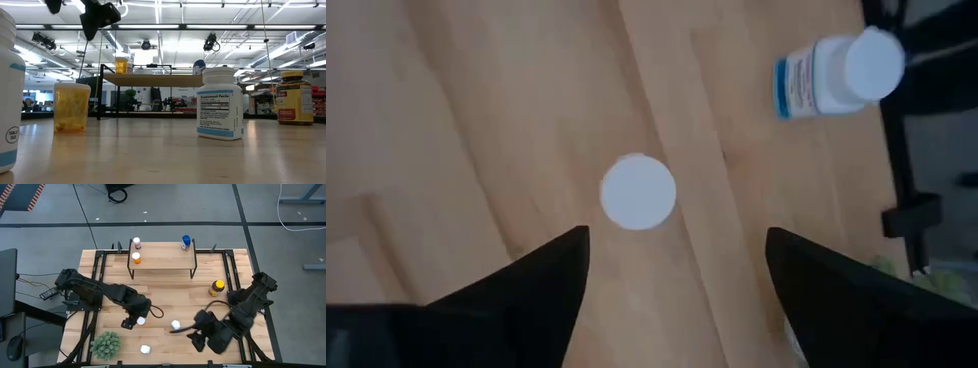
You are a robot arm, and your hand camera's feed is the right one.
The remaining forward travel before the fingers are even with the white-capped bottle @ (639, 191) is 87mm.
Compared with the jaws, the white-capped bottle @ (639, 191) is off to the left.
